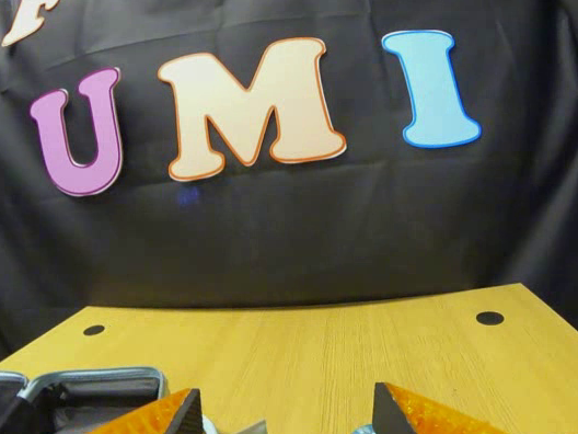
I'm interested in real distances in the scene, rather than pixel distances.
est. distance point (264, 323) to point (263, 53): 28.2 inches.
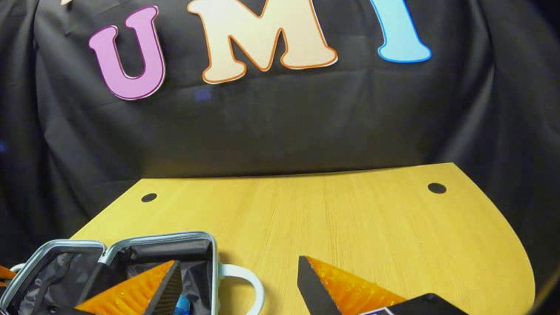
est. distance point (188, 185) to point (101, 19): 34.3 inches.
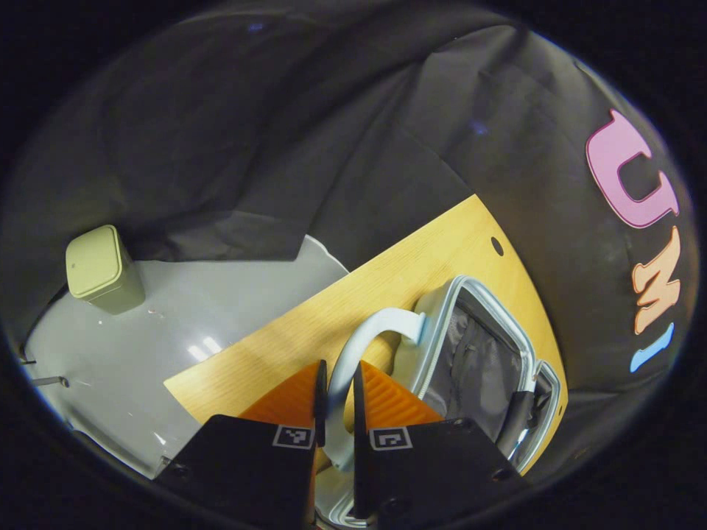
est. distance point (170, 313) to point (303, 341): 32.6 inches.
